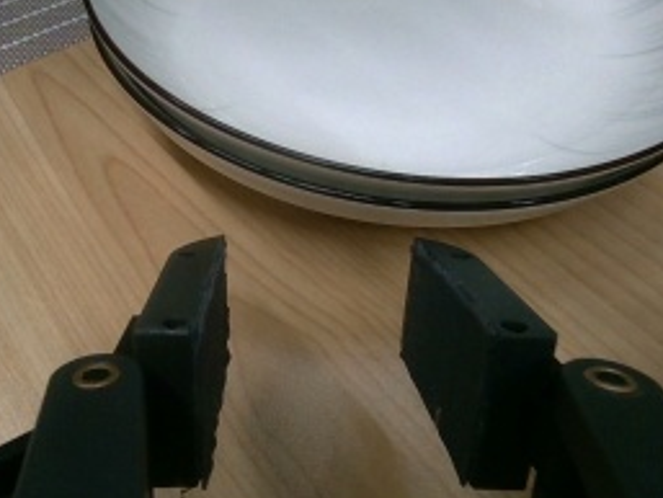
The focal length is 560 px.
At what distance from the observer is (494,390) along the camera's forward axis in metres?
0.073

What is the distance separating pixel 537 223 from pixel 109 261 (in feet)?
0.377

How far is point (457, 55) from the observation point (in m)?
0.186

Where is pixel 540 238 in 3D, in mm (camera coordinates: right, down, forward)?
(55, -3, 158)

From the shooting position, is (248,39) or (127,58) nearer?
(127,58)

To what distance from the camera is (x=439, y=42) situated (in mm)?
189

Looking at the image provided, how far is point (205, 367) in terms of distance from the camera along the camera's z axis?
0.076 metres

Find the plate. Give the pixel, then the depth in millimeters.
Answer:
[414, 55], 185 millimeters

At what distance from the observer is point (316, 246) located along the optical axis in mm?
148

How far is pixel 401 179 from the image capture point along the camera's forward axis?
0.111 meters

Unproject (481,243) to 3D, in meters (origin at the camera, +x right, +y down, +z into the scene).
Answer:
(0.039, -0.001, 0.154)

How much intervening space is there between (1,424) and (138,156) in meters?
0.082

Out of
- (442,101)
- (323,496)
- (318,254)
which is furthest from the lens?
(442,101)

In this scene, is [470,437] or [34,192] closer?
[470,437]

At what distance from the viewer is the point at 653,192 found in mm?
173

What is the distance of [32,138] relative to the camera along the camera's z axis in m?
0.159

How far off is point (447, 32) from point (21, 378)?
6.51 inches

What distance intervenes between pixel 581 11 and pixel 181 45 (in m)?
0.128
